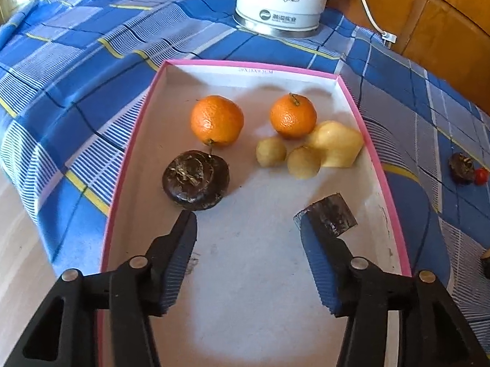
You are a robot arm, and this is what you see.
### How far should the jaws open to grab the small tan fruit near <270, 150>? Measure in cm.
2.3

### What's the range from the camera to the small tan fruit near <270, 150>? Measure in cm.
18.1

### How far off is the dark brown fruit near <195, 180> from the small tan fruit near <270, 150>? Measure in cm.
6.1

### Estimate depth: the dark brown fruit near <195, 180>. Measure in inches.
6.0

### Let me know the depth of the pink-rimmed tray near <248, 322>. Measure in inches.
4.8

